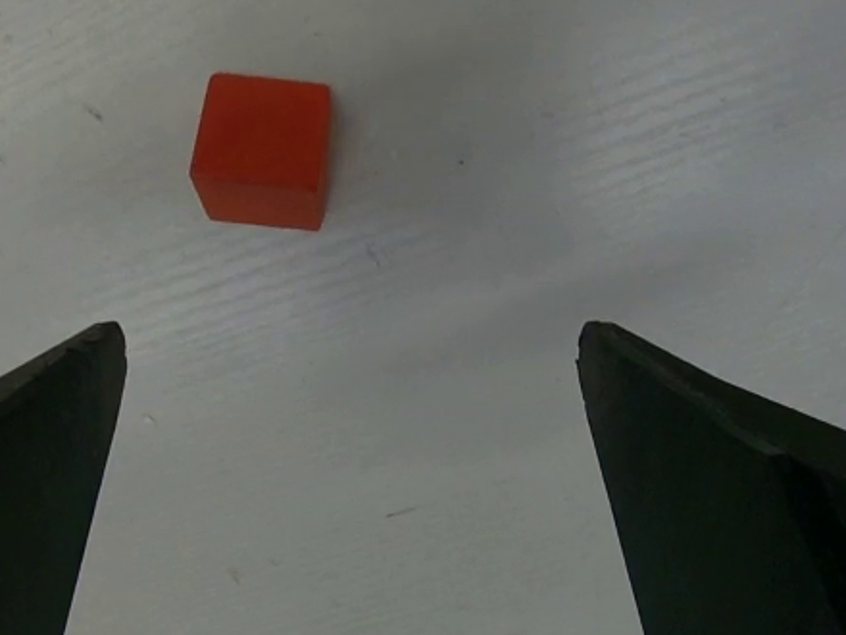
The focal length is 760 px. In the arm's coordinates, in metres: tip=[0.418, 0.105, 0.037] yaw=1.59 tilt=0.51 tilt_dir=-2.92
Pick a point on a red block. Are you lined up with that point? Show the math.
Red block: pixel (260, 164)
Where the gripper would land: (379, 233)
Offset right in the picture ≈ -0.026 m
Offset up in the picture ≈ 0.022 m
Picture right, in the arm's axes = (cos(yaw), sin(yaw)) = (cos(1.59), sin(1.59)) = (-0.019, 1.000)
Picture up, in the arm's axes = (-sin(yaw), cos(yaw)) = (-1.000, -0.019)
Move = offset right * picture right + offset up * picture up = -0.026 * (-0.019, 1.000) + 0.022 * (-1.000, -0.019) = (-0.022, -0.026) m
New position = tip + move = (0.418, 0.105) + (-0.022, -0.026) = (0.396, 0.079) m
Distance to move = sqrt((-0.022)^2 + (-0.026)^2) = 0.034 m
Lined up (within 0.02 m)? 0.034 >= 0.02, so no
